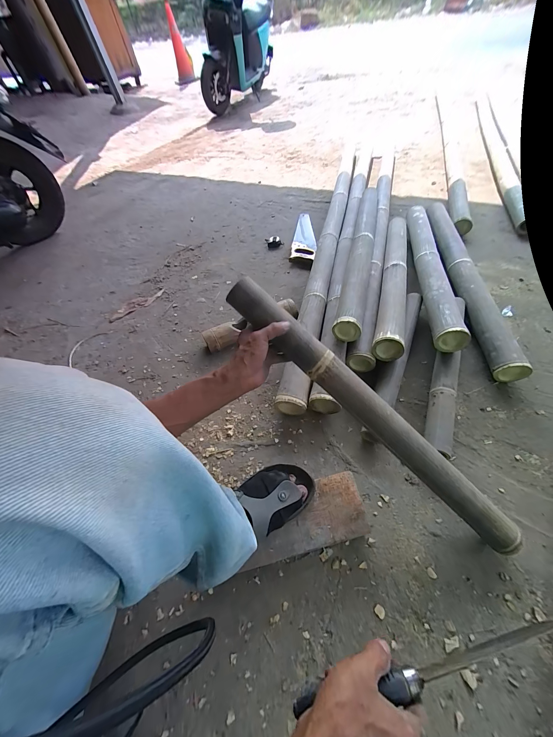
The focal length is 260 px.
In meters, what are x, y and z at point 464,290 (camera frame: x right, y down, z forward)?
(0.658, -0.273, 0.893)

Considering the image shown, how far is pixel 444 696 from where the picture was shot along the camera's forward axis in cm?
40.8

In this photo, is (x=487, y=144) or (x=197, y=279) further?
(x=487, y=144)

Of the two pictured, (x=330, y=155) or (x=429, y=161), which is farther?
(x=330, y=155)

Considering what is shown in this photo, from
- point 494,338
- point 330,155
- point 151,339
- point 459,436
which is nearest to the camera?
point 459,436

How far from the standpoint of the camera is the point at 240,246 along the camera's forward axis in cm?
134.0

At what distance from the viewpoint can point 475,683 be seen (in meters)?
0.41

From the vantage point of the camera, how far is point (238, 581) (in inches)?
19.94

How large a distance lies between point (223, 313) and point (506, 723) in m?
1.13

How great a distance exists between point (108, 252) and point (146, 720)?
1705 millimetres

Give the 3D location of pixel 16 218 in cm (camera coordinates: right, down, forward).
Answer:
(-130.8, -75.4, 128.6)

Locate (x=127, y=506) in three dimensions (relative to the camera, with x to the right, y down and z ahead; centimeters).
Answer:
(-7.5, 7.0, 12.9)

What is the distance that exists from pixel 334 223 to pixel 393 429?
1110mm

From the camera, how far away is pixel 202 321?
3.307ft

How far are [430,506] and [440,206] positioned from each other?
53.32 inches

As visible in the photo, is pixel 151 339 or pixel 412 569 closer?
pixel 412 569

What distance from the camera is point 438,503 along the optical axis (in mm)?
569

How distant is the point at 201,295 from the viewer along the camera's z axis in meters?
1.10

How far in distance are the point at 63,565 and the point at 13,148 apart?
201.8 centimetres

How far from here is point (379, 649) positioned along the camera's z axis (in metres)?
0.28

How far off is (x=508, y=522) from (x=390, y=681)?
370 mm

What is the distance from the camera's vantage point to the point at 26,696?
0.525 feet

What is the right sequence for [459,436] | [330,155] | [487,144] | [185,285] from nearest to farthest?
[459,436] → [185,285] → [487,144] → [330,155]
